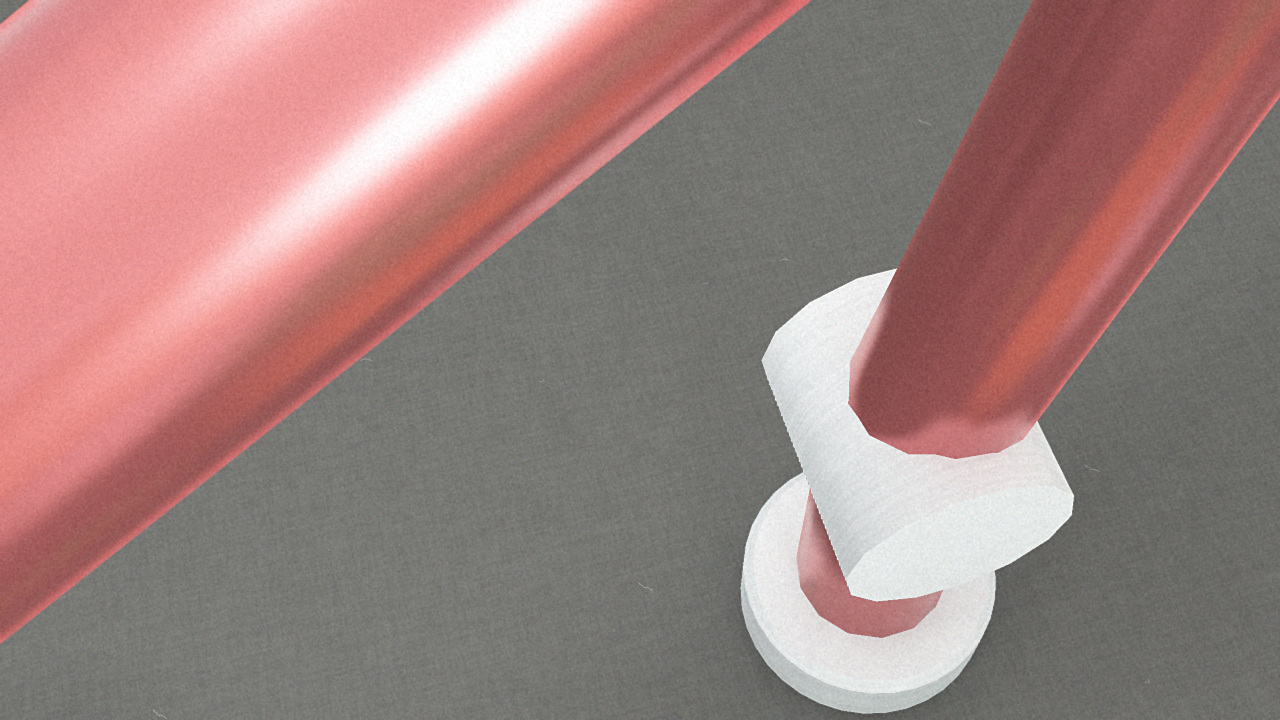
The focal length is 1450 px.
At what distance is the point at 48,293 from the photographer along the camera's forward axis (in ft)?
0.540

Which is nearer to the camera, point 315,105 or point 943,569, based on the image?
point 315,105

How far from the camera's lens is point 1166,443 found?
0.670 metres

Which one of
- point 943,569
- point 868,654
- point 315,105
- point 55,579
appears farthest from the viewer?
point 868,654

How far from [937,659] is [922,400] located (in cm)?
18.5

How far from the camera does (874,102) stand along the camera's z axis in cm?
77.7

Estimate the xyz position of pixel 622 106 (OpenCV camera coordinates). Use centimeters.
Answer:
(-0.2, -3.1, 17.8)

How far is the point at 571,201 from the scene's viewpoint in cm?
74.6

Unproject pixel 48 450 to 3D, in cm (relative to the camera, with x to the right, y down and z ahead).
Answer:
(-7.0, 1.1, 17.2)

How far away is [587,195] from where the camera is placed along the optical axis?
748 mm

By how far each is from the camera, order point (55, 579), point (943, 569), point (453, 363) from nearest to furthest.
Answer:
1. point (55, 579)
2. point (943, 569)
3. point (453, 363)

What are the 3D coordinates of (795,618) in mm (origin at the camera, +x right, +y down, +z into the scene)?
(64, 106, 593)

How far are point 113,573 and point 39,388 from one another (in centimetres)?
51.3

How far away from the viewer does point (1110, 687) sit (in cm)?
61.1

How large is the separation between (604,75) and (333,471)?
1.713 ft

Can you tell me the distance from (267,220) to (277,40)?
20mm

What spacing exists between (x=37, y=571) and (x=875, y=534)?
1.029 ft

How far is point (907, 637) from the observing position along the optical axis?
1.928ft

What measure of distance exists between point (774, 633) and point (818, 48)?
0.353 meters

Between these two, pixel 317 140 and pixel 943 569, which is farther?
pixel 943 569

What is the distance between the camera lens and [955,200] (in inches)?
15.24

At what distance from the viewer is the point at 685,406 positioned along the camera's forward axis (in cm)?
68.4

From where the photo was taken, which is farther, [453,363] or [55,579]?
[453,363]
